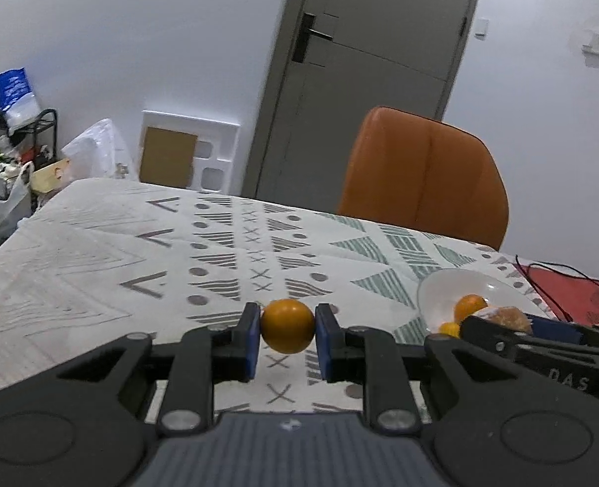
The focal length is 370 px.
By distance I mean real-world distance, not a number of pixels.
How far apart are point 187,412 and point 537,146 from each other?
1363 millimetres

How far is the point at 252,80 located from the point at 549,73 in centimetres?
123.0

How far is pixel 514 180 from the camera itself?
118.1 centimetres

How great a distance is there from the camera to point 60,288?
0.271 m

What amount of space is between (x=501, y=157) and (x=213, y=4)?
135.1 cm

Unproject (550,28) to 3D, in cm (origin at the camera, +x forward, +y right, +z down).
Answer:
(93.1, 92.4, -76.0)

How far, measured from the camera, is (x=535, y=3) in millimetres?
984

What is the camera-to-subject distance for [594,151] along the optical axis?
2.652 feet

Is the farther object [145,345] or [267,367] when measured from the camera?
[267,367]

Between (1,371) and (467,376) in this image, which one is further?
(1,371)

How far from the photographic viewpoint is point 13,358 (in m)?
0.196

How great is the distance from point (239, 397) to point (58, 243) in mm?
246

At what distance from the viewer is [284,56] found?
57.73 inches

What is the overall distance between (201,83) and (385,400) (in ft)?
5.447

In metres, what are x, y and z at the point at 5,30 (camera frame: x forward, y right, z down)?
(1.139, -1.451, -1.031)

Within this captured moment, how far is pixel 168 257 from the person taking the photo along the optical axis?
355mm

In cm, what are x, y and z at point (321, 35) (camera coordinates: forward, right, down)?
(143.3, 10.3, -91.1)

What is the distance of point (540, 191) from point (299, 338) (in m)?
1.241

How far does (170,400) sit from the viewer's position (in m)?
0.066

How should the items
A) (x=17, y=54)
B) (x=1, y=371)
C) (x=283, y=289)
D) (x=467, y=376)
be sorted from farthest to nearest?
(x=17, y=54), (x=283, y=289), (x=1, y=371), (x=467, y=376)

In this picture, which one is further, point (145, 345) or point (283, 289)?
point (283, 289)

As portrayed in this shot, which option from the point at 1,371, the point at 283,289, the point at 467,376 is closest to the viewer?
the point at 467,376

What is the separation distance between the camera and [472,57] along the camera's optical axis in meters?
1.439
